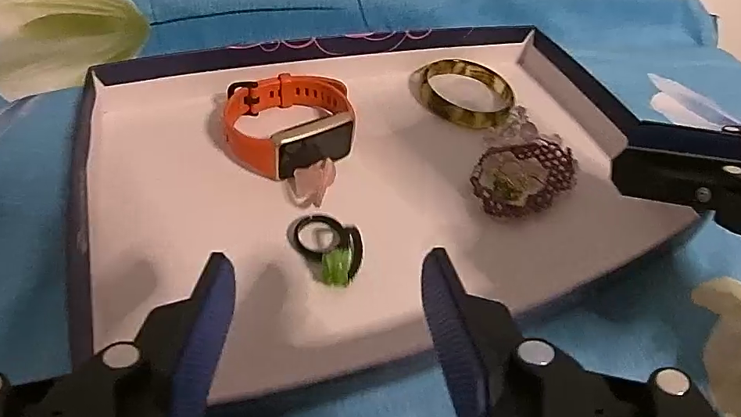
To grasp the orange watch located at (293,149), the gripper must open about 6.2cm.
